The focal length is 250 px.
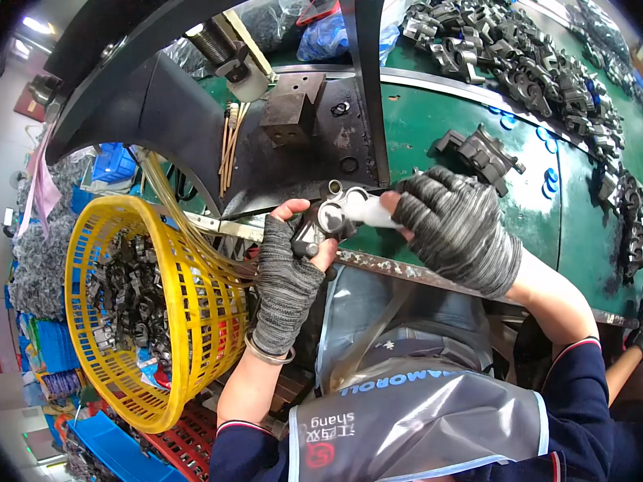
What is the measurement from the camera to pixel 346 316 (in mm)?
446

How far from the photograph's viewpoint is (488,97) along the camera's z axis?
281mm

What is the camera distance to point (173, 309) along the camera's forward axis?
28.1cm

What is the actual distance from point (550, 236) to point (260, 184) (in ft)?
1.417

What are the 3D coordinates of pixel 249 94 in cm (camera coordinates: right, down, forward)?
(-7.1, -14.5, 20.6)

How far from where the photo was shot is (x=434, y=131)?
11.89 inches

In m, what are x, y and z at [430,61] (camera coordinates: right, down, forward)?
(0.184, -0.311, 0.310)

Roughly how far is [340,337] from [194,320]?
257 millimetres

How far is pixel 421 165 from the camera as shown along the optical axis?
0.303m

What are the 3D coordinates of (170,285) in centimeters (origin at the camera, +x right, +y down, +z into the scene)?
(-20.6, 5.9, 28.8)

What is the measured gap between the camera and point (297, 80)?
1.116ft

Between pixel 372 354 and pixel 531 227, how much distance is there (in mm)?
298

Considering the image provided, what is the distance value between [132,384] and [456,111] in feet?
3.029

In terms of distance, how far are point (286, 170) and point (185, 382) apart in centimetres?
34.2

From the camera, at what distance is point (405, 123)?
315mm

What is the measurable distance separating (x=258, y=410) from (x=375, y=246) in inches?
10.01

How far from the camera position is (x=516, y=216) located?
10.18 inches

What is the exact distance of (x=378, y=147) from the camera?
0.846ft
